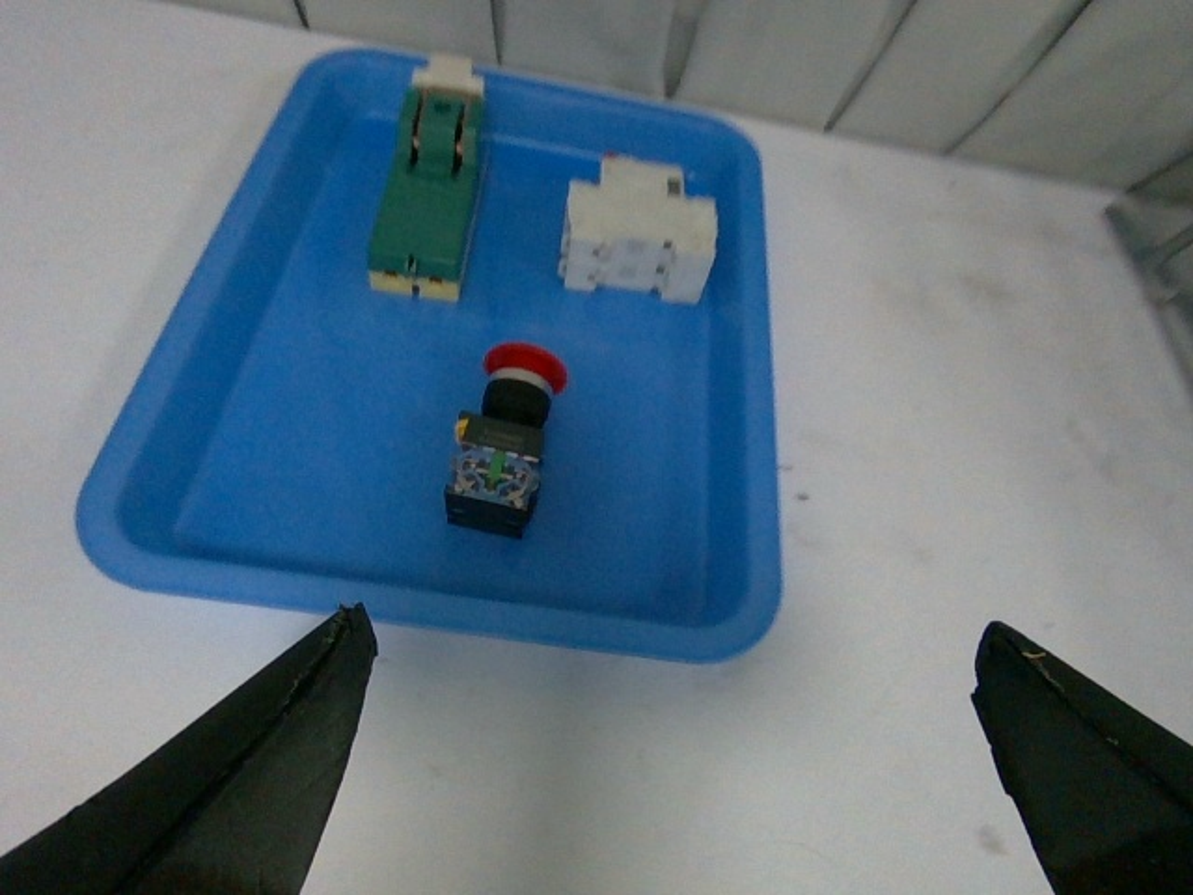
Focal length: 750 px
### Does the blue tray measure wider than 60cm across? Answer in JSON.
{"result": false}

### Quick check: width of the white block component at [638, 232], in centimetres? No need to be exact. Answer in JSON.
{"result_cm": 8}

### Of the button and the white block component at [638, 232], which lies nearer to the camera? Answer in JSON.
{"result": "button"}

### the blue tray vs the green-and-cream oblong component at [431, 196], which is further away
Answer in JSON.
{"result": "green-and-cream oblong component"}

